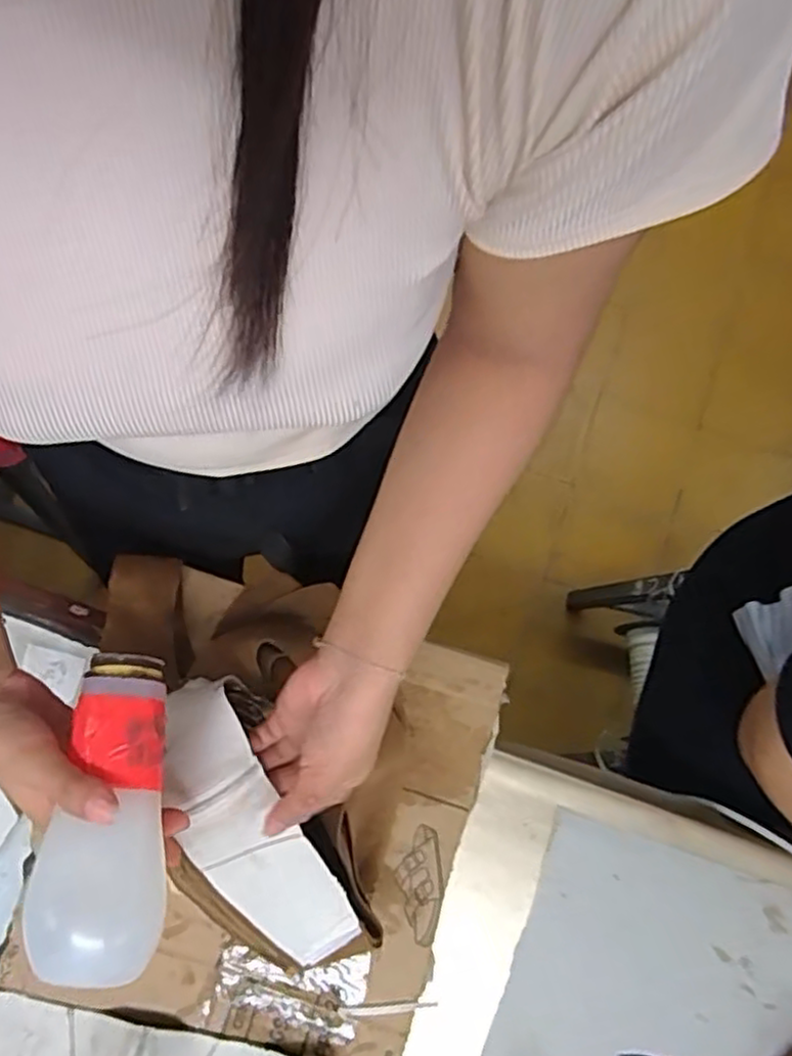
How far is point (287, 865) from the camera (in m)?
0.47
